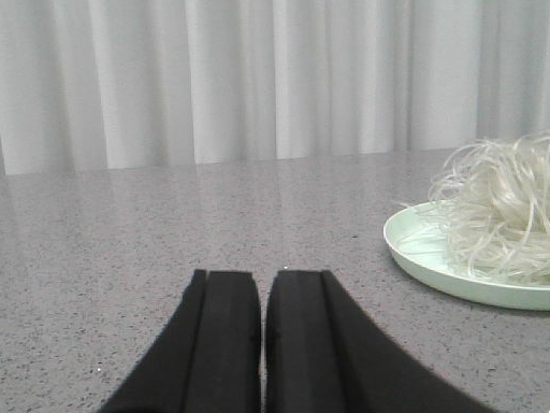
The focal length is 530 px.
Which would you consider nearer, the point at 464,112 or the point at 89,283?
the point at 89,283

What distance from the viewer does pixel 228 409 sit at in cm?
7.5

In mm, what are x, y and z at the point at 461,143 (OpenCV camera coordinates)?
(286, -97, 814)

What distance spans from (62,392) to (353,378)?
0.844 ft

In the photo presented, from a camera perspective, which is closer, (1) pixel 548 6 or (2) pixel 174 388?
(2) pixel 174 388

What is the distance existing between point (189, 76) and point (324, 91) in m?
0.204

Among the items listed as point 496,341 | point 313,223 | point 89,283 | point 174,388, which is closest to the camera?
point 174,388

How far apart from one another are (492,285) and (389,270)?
0.089m

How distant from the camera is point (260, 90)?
78.3 cm

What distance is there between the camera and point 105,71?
75.7 centimetres

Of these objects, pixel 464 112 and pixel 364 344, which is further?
pixel 464 112

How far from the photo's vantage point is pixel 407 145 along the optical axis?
0.837m

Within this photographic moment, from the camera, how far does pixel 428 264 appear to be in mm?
404

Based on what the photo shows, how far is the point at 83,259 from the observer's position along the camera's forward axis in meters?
0.462

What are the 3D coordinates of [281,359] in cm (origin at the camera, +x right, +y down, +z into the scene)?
(0.1, 2.5, 8.8)

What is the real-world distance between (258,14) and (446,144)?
0.346m

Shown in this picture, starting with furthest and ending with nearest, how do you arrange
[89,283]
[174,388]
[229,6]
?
[229,6], [89,283], [174,388]

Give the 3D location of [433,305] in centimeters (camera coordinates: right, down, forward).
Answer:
(10.5, 6.6, 35.6)

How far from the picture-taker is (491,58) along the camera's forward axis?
0.794 metres

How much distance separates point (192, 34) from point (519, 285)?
1.849 feet

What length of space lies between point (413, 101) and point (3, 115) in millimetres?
616

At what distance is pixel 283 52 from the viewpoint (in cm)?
75.5

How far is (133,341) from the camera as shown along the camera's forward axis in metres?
0.333
